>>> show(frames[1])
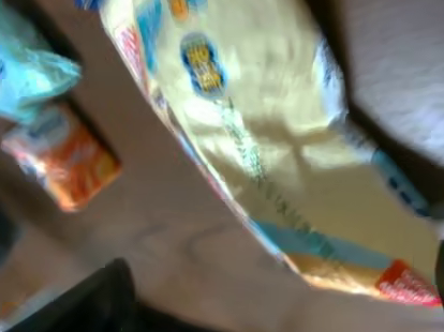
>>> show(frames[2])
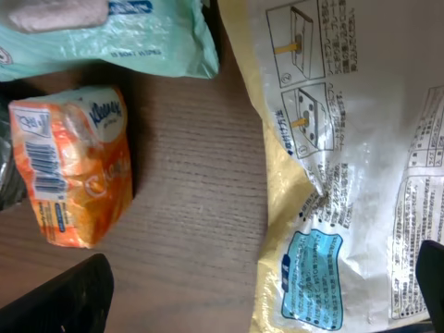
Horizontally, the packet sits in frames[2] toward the left.
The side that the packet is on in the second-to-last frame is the left.
